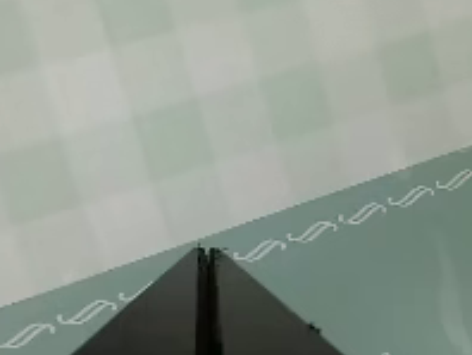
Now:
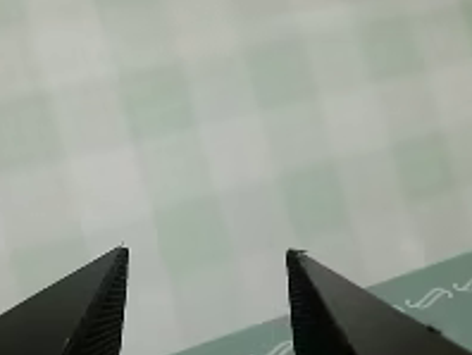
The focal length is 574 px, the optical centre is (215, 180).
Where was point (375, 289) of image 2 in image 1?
[358, 191]
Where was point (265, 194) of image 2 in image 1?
[247, 97]
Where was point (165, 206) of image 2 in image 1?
[144, 111]
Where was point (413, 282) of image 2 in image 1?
[396, 184]
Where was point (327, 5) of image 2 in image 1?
out of view
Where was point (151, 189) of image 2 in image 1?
[129, 94]
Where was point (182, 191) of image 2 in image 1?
[161, 96]
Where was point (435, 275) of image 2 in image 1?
[418, 176]
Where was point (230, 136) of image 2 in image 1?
[209, 39]
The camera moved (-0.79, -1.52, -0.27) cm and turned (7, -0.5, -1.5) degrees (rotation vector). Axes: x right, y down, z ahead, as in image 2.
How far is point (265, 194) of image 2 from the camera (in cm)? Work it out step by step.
Same point in image 1: (247, 97)
Lens distortion: small
Without the rotation = (247, 97) rotated by (-7, 0.5, 1.5) degrees = (253, 169)
Parallax in y = 169 - 194 = -25 px
Pixels from centre = 169 - 180 = -11 px
Depth = (focal length * move down - pixels from centre * move ahead) / parallax = (574 * (-1.52) - (-11) * (-0.27)) / (-25) = (-872.48 - 2.97) / (-25) = -875.45 / (-25) = 35.0 cm
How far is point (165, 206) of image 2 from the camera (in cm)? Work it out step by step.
Same point in image 1: (144, 111)
Lens distortion: small
Without the rotation = (144, 111) rotated by (-7, 0.5, 1.5) degrees = (150, 180)
Parallax in y = 180 - 206 = -26 px
Pixels from centre = 180 - 180 = 0 px
Depth = (focal length * move down - pixels from centre * move ahead) / parallax = (574 * (-1.52) - 0 * (-0.27)) / (-26) = (-872.48 - 0) / (-26) = -872.48 / (-26) = 33.6 cm
